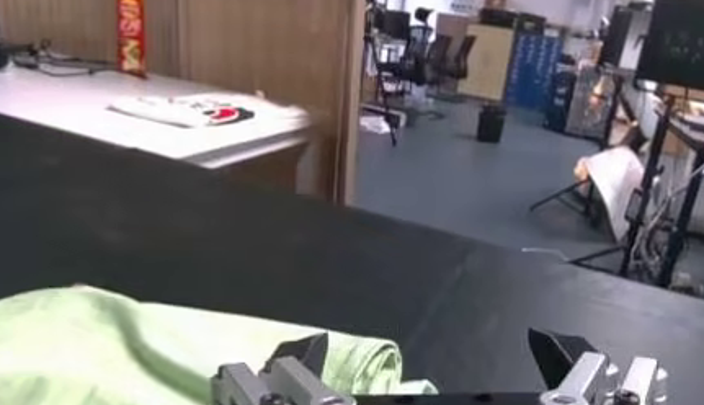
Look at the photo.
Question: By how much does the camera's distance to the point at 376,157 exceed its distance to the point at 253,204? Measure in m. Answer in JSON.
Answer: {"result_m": 3.491}

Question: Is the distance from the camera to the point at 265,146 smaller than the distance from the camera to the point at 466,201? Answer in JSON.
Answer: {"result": true}

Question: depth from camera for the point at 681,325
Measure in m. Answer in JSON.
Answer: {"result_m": 0.463}

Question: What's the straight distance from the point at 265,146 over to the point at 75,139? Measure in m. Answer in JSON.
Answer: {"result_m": 0.360}

